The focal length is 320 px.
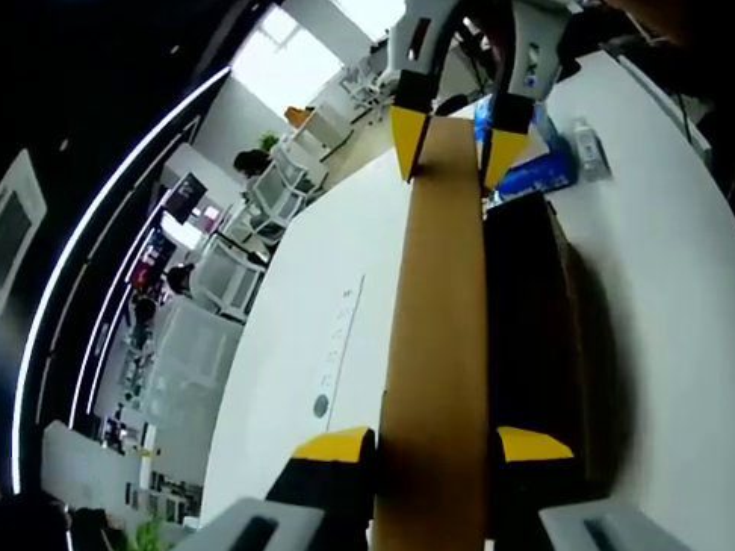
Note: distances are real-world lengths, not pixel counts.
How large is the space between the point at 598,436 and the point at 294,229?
3.647 ft

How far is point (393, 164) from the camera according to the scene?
0.80 m

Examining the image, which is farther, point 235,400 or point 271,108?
point 271,108

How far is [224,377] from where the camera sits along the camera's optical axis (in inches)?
38.94

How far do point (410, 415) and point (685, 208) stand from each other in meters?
0.35

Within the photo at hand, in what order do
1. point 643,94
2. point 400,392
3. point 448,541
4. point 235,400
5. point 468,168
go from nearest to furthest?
point 448,541 < point 400,392 < point 468,168 < point 643,94 < point 235,400

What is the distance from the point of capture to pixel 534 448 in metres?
0.08

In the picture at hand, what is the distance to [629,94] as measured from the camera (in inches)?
12.90

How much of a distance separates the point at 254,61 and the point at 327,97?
1.47 meters

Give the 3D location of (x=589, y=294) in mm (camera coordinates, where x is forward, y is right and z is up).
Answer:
(263, 219, -17)

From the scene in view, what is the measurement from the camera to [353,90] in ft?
13.40

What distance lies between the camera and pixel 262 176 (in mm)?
2859

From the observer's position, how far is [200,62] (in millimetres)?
3393

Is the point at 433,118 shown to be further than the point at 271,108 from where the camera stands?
No

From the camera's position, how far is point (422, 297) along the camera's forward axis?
0.447ft

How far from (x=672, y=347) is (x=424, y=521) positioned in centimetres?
25.5

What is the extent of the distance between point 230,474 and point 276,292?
0.53 metres

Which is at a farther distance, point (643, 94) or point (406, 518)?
point (643, 94)

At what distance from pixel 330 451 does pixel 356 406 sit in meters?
0.37

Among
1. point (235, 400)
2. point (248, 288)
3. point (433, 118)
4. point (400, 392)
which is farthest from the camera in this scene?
point (248, 288)

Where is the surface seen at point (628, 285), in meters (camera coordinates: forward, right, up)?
(0.232, 0.249, -0.006)

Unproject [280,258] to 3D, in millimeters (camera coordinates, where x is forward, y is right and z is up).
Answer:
(1086, -305, 62)

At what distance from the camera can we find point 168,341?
3.076ft
